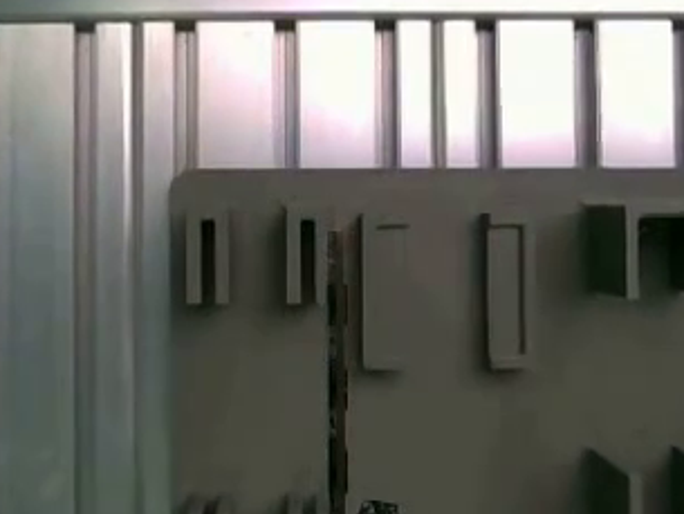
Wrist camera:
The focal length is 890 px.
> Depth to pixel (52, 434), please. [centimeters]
Relative to the camera, pixel (52, 434) sits at a depth of 34.5 cm.
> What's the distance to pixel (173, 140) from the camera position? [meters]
The z-distance from the camera to pixel (173, 140) is 0.344 m.
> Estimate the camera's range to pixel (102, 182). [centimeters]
In camera coordinates, pixel (102, 182) has a depth of 34.2 cm.
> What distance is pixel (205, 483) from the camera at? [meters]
The z-distance from the camera to pixel (205, 483) is 0.345 m.
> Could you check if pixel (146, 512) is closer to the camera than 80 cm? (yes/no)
Yes.
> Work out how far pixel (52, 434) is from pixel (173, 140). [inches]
distance from pixel (52, 434) to pixel (173, 140) is roughly 4.9 in
